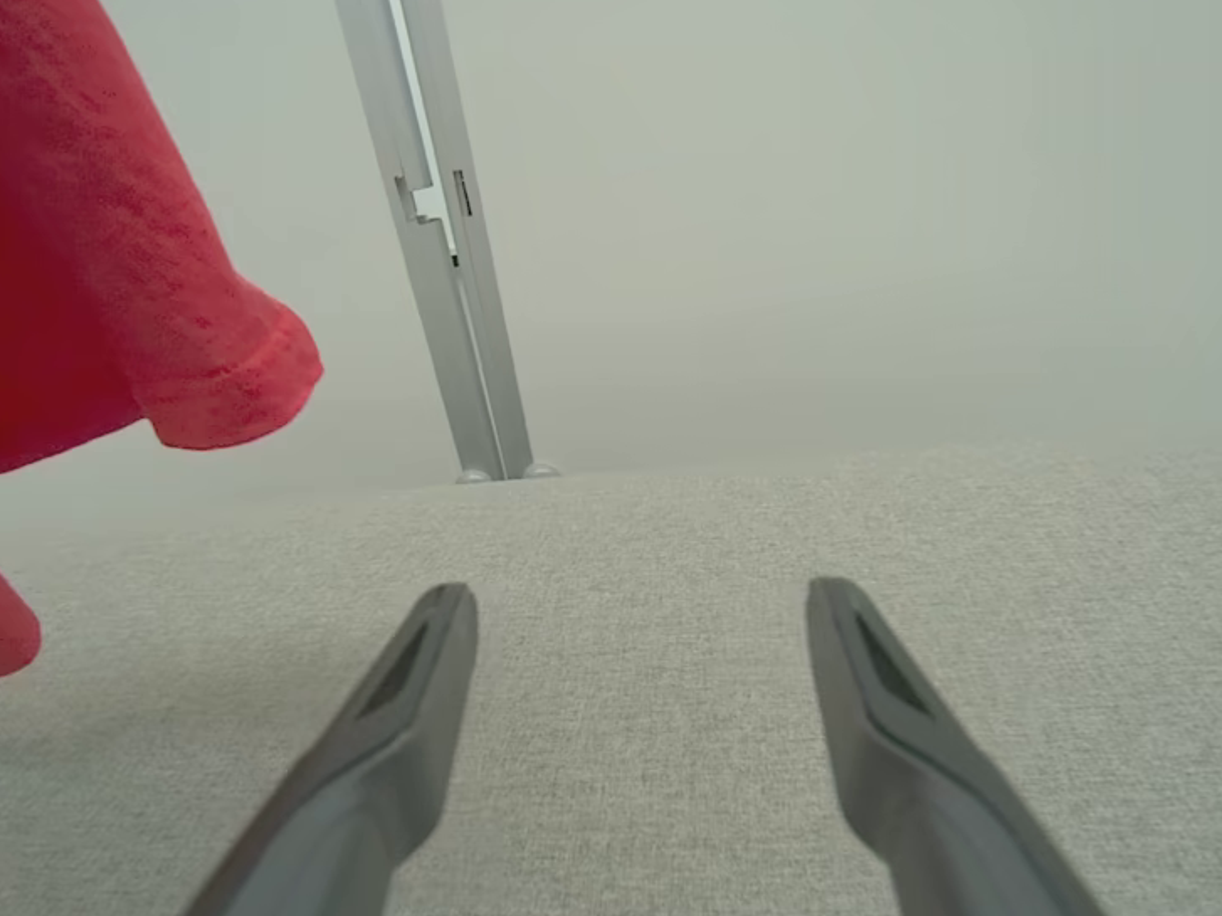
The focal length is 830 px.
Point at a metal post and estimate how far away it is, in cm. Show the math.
Pixel: (442, 276)
Endpoints: (392, 215), (480, 193)
Size in the image = √((480 − 392)² + (215 − 193)²) = 91 px
True size ≈ 7.7 cm
Distance from the camera = focal length × true size / size in the image = 830 × 7.7 / 91 = 70.2 cm
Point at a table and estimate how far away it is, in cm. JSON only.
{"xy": [1048, 696], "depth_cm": 25.6}
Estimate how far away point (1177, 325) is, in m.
0.653
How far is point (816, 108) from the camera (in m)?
0.610
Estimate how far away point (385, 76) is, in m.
0.639
